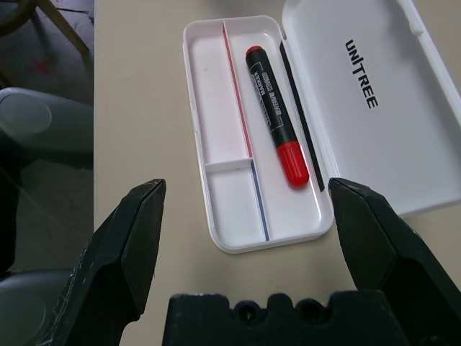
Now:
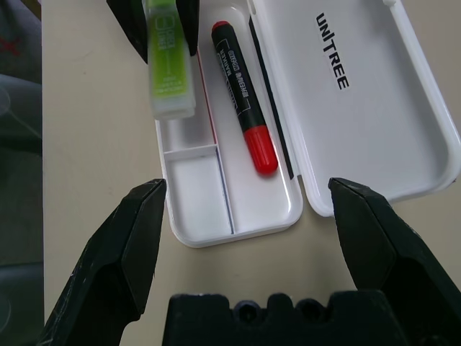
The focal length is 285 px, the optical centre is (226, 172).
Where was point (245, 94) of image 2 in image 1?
[278, 112]
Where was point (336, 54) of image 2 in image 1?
[365, 76]
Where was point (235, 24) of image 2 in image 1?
[267, 48]
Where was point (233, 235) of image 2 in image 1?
[267, 242]
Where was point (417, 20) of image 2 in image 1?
[439, 44]
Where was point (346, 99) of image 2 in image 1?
[375, 117]
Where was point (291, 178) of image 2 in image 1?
[321, 190]
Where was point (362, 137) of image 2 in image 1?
[392, 152]
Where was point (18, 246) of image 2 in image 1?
[41, 255]
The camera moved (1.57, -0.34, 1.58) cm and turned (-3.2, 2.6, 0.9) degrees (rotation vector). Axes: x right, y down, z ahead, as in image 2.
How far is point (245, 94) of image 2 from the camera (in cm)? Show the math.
Same point in image 1: (278, 112)
Lens distortion: small
With the camera's turn undone = (278, 112) rotated by (3.2, -2.6, -0.9) degrees = (264, 95)
Parallax in x = 264 - 245 = 19 px
Pixels from centre = 264 - 226 = 38 px
Depth = (focal length * move right - pixels from centre * move ahead) / parallax = (285 * 1.57 - 38 * 1.58) / 19 = (447.45 - 60.04) / 19 = 387.41 / 19 = 20.4 cm
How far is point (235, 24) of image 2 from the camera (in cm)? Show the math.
Same point in image 1: (267, 48)
Lens distortion: small
With the camera's turn undone = (267, 48) rotated by (3.2, -2.6, -0.9) degrees = (253, 29)
Parallax in x = 253 - 235 = 18 px
Pixels from centre = 253 - 226 = 27 px
Depth = (focal length * move right - pixels from centre * move ahead) / parallax = (285 * 1.57 - 27 * 1.58) / 18 = (447.45 - 42.66) / 18 = 404.79 / 18 = 22.5 cm
